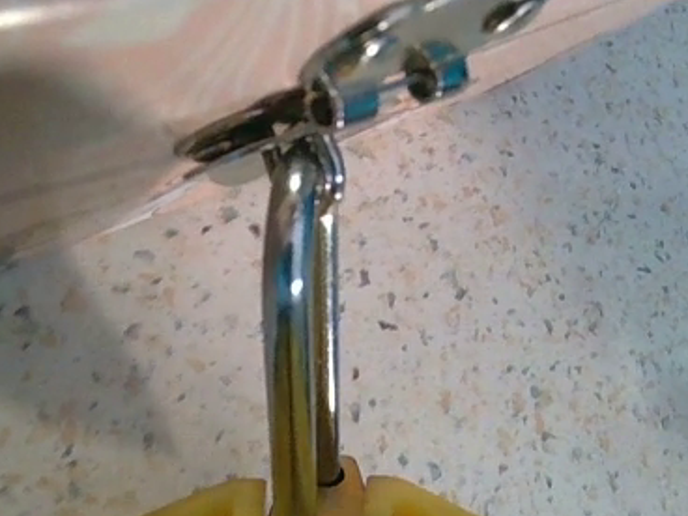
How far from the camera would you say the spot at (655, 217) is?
199 mm
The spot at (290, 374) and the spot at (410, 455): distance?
67 mm
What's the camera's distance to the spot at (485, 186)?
165 mm
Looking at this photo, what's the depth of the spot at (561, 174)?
180 mm
